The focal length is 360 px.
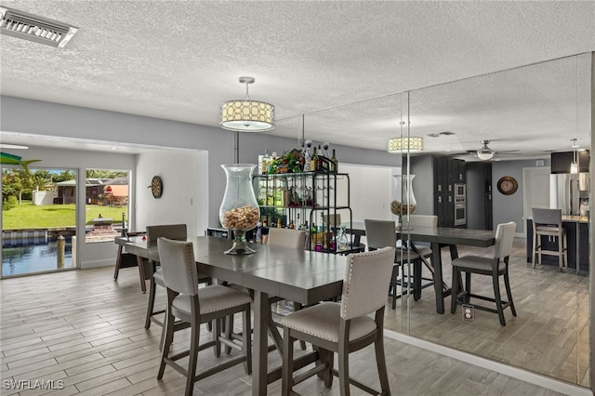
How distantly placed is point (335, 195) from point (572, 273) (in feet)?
7.01

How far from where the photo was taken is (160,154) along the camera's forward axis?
708 centimetres

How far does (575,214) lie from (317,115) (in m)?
2.67

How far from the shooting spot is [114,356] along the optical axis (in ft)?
9.53

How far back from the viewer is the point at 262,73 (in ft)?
9.64

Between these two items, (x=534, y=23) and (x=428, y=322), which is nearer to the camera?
(x=534, y=23)

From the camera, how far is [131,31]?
2180 millimetres

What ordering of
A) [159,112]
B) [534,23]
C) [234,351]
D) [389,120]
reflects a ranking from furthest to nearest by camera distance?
[159,112] > [389,120] > [234,351] > [534,23]

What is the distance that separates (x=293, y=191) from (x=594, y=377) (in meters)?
3.03

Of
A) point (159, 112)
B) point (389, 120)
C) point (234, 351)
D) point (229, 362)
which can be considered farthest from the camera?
point (159, 112)

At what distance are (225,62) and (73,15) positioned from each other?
0.99 m

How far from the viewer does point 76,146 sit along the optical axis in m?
6.15

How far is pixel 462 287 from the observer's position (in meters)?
3.18

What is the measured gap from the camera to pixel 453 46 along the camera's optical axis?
2.38 m

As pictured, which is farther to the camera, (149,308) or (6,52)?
(149,308)

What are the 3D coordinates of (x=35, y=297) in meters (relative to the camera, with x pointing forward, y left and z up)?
(4.71, 3.44, -1.32)

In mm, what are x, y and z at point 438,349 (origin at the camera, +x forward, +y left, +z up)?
(2979, -1172, -1257)

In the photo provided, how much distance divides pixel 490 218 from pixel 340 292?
177 centimetres

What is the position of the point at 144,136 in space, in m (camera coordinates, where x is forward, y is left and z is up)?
(4.52, 1.93, 0.78)

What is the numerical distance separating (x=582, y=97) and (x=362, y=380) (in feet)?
8.26

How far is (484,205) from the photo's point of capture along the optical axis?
2996 millimetres

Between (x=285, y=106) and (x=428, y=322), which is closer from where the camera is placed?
(x=428, y=322)

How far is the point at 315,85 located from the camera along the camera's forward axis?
325cm
